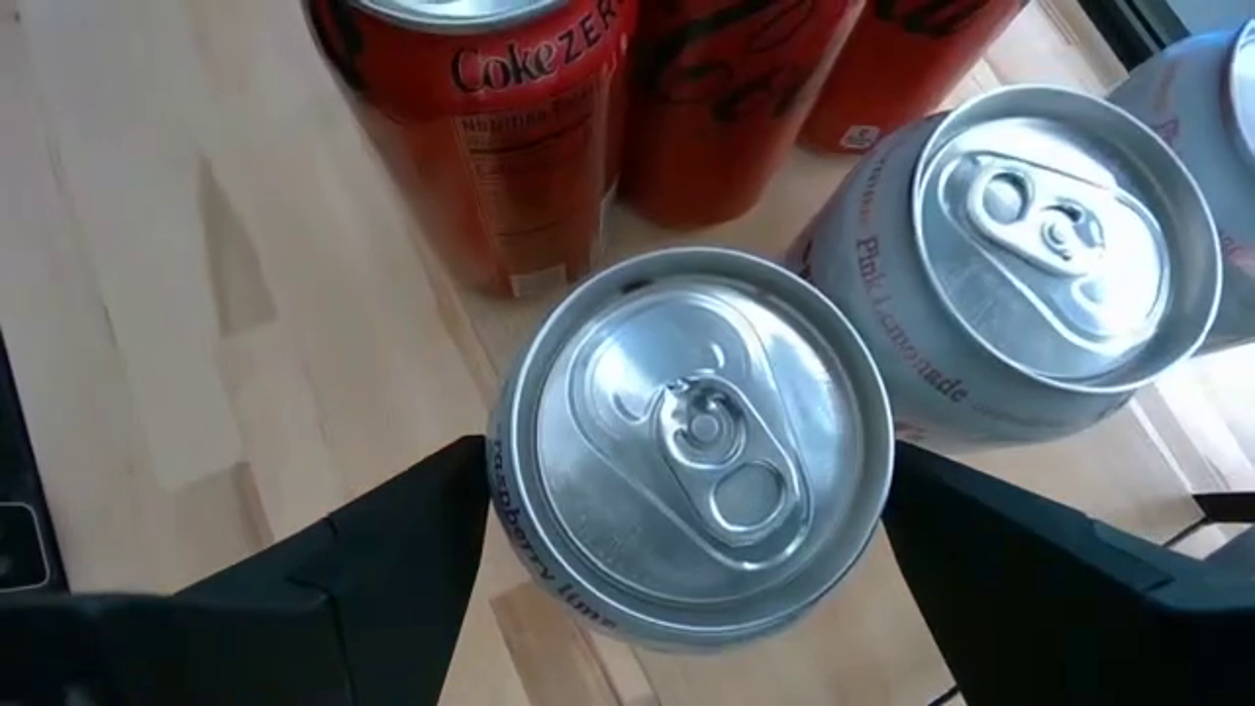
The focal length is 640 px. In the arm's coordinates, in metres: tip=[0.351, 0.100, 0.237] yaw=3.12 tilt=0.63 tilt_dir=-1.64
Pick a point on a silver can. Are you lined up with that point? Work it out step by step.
Silver can: pixel (691, 446)
Spot straight below the gripper: (701, 460)
Offset right in the image ≈ -0.004 m
Offset up in the image ≈ 0.000 m
Image right, in the arm's axes = (cos(yaw), sin(yaw)) = (cos(3.12), sin(3.12)) = (-1.000, 0.022)
Image up, in the arm's axes = (-sin(yaw), cos(yaw)) = (-0.022, -1.000)
Move = offset right * image right + offset up * image up = -0.004 * (-1.000, 0.022) + 0.000 * (-0.022, -1.000) = (0.004, 0.000) m
Target = tip + move = (0.351, 0.100) + (0.004, 0.000) = (0.355, 0.100) m
Distance to move = sqrt(0.004^2 + 0.000^2) = 0.004 m
Lined up (within 0.02 m)? 0.004 < 0.02, so yes
